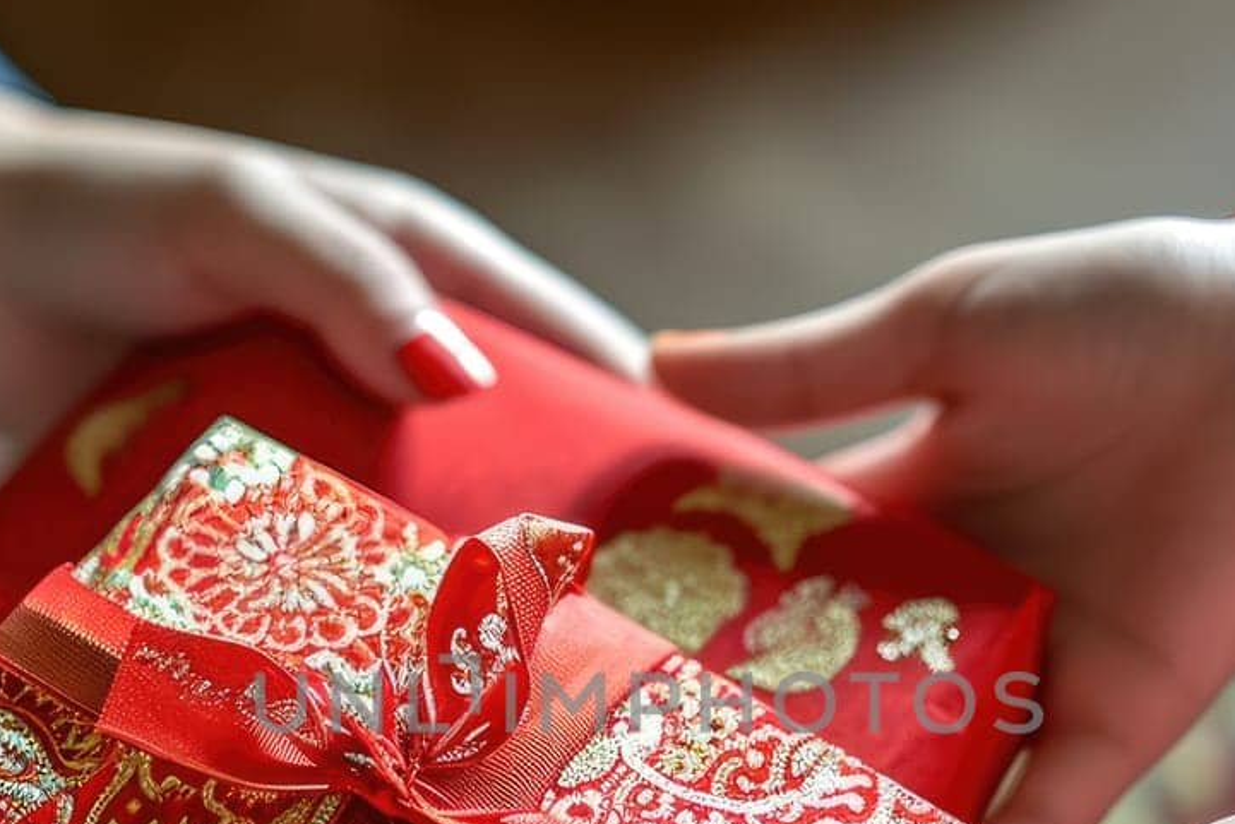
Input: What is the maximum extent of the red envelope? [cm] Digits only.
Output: 15.5
